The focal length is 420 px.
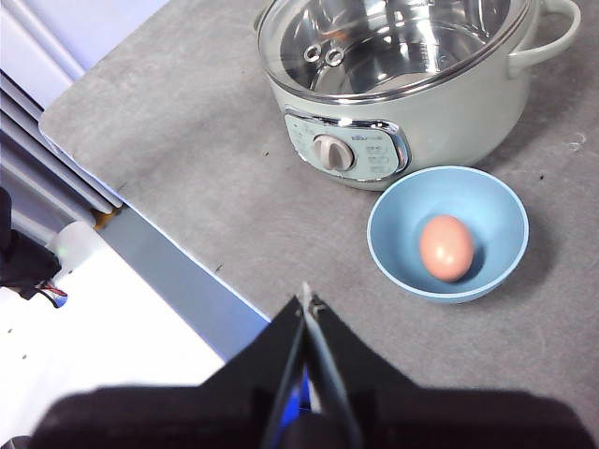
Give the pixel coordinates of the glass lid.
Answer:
(393,43)

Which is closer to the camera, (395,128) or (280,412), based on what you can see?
(280,412)

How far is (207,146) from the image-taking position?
558mm

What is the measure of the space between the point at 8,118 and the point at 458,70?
1455mm

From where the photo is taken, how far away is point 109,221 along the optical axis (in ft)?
5.45

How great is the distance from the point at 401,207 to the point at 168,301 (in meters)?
0.26

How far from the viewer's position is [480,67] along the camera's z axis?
31.1 cm

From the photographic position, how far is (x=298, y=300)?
124 millimetres

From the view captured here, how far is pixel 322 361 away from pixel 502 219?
11.64 inches

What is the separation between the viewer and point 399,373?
0.09 metres

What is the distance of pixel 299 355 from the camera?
4.30 inches

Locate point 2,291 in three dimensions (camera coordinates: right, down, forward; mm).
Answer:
(-374, 84, 518)

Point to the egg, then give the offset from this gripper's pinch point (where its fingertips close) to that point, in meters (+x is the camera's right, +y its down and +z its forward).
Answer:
(446, 248), offset (0.113, -0.006, 0.207)

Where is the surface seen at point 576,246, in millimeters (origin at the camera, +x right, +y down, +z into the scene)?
(220, 19, 348)

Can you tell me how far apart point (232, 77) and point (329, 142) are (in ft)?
1.08

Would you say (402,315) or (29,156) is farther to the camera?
(29,156)

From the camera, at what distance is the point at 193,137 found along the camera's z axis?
0.58 metres

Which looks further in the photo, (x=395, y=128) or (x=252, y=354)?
(x=395, y=128)

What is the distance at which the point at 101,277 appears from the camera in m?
0.49
